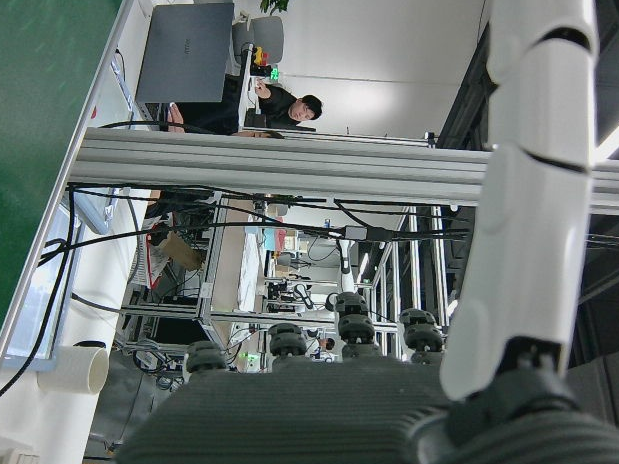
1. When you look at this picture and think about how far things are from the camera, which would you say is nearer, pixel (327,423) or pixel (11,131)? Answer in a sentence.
It's pixel (327,423).
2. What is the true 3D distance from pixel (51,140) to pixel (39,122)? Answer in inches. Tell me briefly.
Looks like 0.7 in.
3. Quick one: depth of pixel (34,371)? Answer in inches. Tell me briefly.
Maybe 32.4 in.
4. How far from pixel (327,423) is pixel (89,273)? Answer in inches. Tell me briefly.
Estimated: 41.2 in.
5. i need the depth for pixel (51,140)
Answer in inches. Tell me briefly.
13.1 in, roughly.
